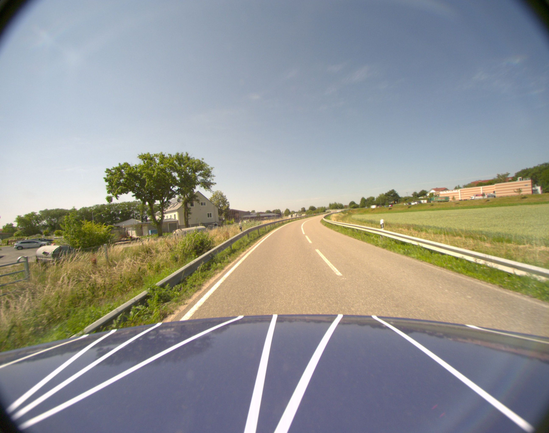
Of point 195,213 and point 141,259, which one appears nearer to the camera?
point 141,259

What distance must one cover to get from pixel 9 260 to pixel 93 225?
9.93 m

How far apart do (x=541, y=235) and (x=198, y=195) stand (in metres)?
53.7

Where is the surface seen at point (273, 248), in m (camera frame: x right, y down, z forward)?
(-0.12, 1.51, 9.92)

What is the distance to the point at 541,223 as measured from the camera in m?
14.4

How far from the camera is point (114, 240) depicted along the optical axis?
66.9 feet

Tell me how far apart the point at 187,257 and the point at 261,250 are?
3.43 metres

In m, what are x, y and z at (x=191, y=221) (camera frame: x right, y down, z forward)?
(-21.46, 0.67, 49.31)

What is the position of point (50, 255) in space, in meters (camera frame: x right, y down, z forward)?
(-15.50, 2.50, 13.25)

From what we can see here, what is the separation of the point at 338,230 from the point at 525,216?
65.6 ft

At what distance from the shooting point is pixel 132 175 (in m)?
30.4

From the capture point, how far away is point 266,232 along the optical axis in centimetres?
1810

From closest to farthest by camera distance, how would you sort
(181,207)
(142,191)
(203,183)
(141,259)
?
(141,259)
(142,191)
(203,183)
(181,207)

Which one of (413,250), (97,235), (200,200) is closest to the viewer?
(413,250)

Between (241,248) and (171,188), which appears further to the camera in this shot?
(171,188)

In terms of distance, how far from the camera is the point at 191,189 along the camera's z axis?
3349 cm

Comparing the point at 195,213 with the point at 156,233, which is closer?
the point at 156,233

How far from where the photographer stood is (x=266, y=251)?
9.03m

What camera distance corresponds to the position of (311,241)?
12.1 m

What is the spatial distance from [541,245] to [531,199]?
116 metres

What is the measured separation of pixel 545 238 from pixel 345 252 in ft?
34.0

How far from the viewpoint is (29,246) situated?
110 ft

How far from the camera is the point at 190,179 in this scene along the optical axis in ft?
111
